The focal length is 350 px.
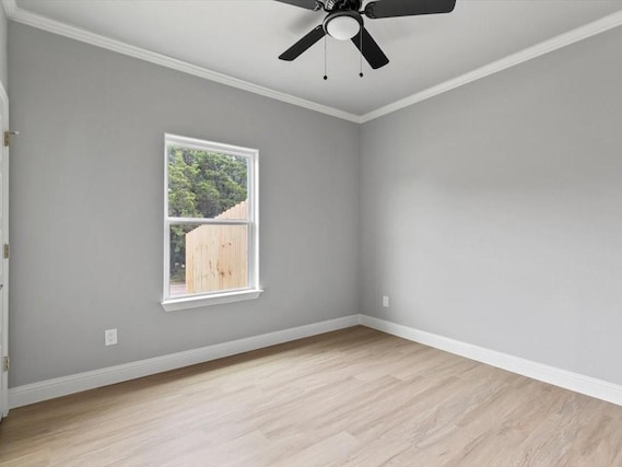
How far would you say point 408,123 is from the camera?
383 centimetres

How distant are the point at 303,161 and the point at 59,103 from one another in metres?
2.21

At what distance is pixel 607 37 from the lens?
7.88ft

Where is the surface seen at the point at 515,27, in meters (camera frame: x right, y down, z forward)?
(1.51, -1.51, 2.50)

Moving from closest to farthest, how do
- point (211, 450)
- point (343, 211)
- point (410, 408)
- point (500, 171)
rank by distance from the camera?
point (211, 450)
point (410, 408)
point (500, 171)
point (343, 211)

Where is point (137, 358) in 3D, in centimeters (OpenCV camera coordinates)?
(-142, 102, 291)

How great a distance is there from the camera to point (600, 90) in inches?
96.0

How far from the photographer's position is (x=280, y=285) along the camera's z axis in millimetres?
3761

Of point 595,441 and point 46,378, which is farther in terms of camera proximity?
point 46,378

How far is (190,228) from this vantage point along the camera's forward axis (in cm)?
326

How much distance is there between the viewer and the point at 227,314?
11.1ft

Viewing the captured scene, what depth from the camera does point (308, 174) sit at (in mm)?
3986

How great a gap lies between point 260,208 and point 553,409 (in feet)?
9.60

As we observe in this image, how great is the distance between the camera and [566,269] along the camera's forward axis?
2621mm

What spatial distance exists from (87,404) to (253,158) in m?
2.47

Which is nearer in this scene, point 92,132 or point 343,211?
point 92,132

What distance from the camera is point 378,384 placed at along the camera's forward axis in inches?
108

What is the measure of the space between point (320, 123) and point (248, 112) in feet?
3.06

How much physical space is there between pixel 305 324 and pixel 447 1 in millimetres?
3210

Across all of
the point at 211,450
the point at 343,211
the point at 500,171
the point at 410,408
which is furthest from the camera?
the point at 343,211

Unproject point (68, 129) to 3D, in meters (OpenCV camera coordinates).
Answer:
(-1.78, -0.77, 2.63)

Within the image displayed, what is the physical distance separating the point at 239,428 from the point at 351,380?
101 centimetres

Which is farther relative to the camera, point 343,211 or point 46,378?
point 343,211
